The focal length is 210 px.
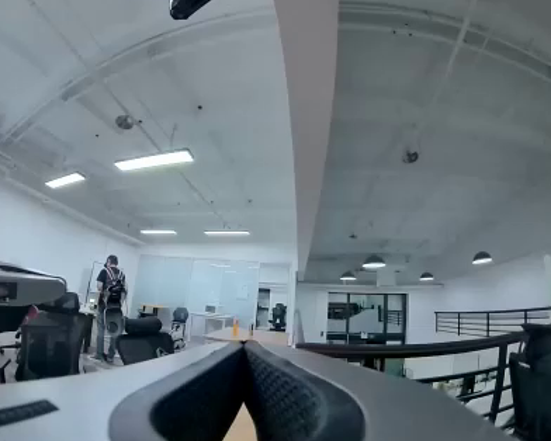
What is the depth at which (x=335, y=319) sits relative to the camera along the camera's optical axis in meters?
6.221

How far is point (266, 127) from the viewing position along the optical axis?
295.6cm

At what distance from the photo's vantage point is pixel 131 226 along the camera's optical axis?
5.485 m

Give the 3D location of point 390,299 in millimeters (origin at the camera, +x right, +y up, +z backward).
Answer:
(3733, -2478, -6228)

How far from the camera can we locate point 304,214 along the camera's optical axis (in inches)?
86.17

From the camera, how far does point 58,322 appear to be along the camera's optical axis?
96.0 cm

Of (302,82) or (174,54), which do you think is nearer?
(302,82)

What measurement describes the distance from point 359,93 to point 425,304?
662.4 centimetres

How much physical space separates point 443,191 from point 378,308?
13.308ft

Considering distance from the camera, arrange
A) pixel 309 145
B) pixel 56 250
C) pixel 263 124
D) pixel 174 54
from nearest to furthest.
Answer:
pixel 309 145 → pixel 174 54 → pixel 263 124 → pixel 56 250

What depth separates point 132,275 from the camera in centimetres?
555.9

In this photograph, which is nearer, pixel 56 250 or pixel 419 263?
pixel 56 250

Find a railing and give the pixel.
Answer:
[478, 346]

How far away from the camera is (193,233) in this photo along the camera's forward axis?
6038 millimetres

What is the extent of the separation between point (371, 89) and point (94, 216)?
6.380m

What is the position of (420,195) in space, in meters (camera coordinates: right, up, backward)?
(3.141, 0.563, -4.210)

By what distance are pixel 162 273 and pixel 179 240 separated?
1.095 meters

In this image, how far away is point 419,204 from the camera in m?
4.529
